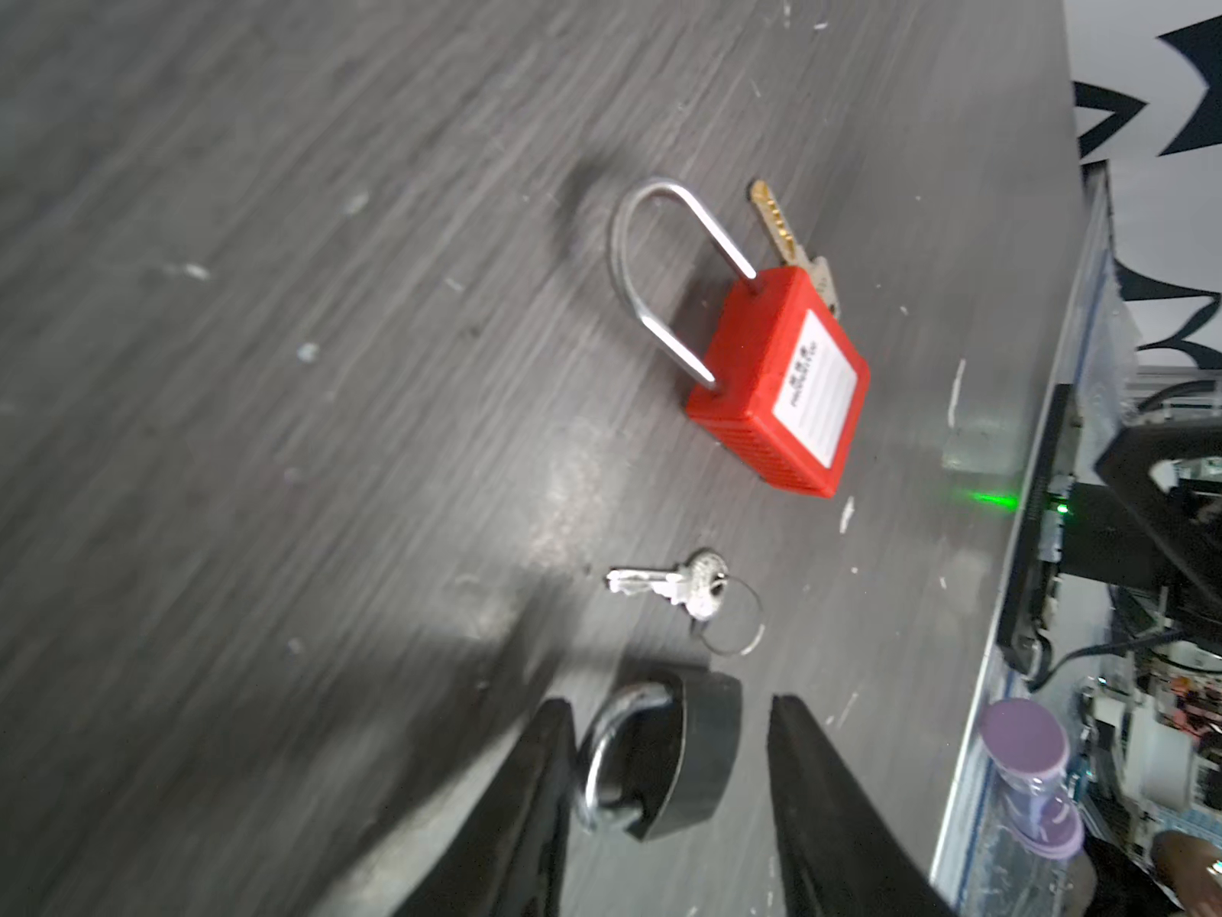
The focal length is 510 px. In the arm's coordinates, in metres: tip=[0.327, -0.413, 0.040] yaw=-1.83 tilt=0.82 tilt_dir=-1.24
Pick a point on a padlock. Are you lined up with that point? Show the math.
Padlock: at (668, 724)
Spot straight below the gripper: (611, 698)
Gap right in the image ~ 0.013 m
Gap up in the image ~ -0.009 m
Image right, in the arm's axes = (cos(yaw), sin(yaw)) = (cos(-1.83), sin(-1.83)) = (-0.256, -0.967)
Image up, in the arm's axes = (-sin(yaw), cos(yaw)) = (0.967, -0.256)
Move = gap right * image right + gap up * image up = 0.013 * (-0.256, -0.967) + (-0.009) * (0.967, -0.256) = (-0.012, -0.010) m
Goal = tip + move = (0.327, -0.413) + (-0.012, -0.010) = (0.315, -0.423) m
Length of the move = sqrt((-0.012)**2 + (-0.010)**2) = 0.016 m
Lined up (within 0.02 m)? 0.016 < 0.02, so yes
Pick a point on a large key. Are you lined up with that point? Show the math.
Large key: at (790, 250)
Spot straight below the gripper: (611, 698)
Gap right in the image ~ 0.066 m
Gap up in the image ~ 0.098 m
Image right, in the arm's axes = (cos(yaw), sin(yaw)) = (cos(-1.83), sin(-1.83)) = (-0.256, -0.967)
Image up, in the arm's axes = (-sin(yaw), cos(yaw)) = (0.967, -0.256)
Move = gap right * image right + gap up * image up = 0.066 * (-0.256, -0.967) + 0.098 * (0.967, -0.256) = (0.078, -0.089) m
Goal = tip + move = (0.327, -0.413) + (0.078, -0.089) = (0.405, -0.502) m
Length of the move = sqrt(0.078**2 + (-0.089)**2) = 0.118 m
Lined up (within 0.02 m)? 0.118 >= 0.02, so no
